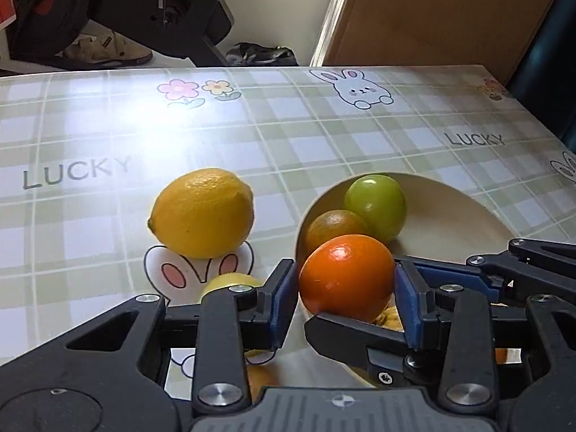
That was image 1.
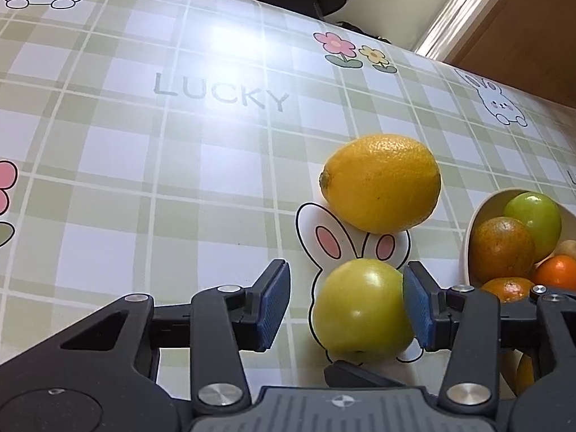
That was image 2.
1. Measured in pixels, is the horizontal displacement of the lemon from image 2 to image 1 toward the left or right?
left
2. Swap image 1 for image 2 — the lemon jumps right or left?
right
